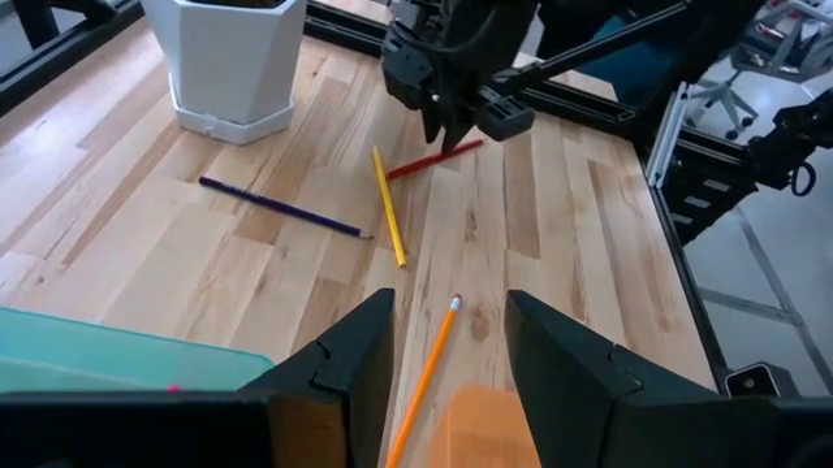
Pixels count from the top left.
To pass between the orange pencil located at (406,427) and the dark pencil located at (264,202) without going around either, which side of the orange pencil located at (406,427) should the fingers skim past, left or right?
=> left
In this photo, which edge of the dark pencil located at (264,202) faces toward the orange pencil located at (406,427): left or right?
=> right
